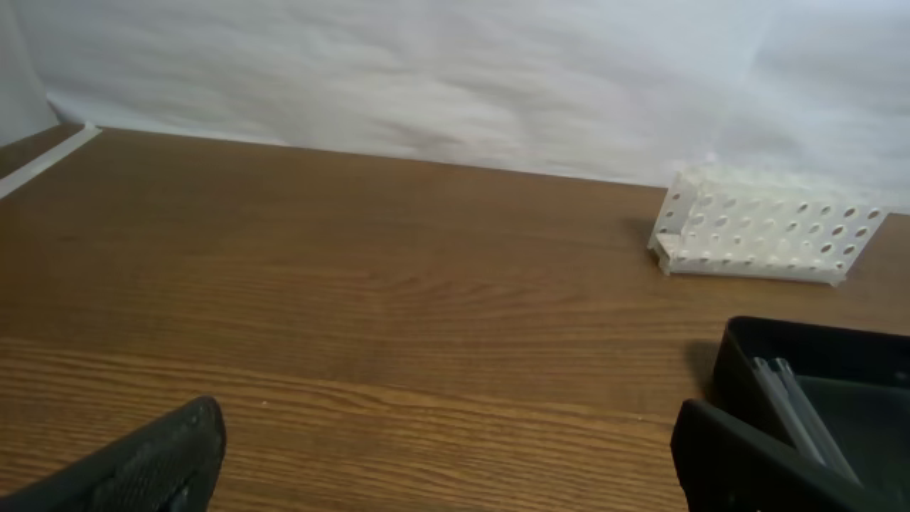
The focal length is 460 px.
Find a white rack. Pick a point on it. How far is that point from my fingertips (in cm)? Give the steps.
Where the fingertips would meet: pixel (446, 427), depth ≈ 9.7 cm
White rack: pixel (754, 225), depth ≈ 42.7 cm
Ahead = object depth − fingertip depth = 42.7 − 9.7 = 33.0 cm
Right of the fingertips ≈ 28.7 cm
Down from the fingertips ≈ -6.6 cm
Straight-line distance = √(ahead² + right² + down²) = √(33.0² + 28.7² + (-6.6)²) = 44.2 cm
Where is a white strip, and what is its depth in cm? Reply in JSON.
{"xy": [67, 147], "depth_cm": 55.9}
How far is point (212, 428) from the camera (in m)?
0.09
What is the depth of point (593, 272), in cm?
43.3
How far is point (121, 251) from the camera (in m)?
0.40
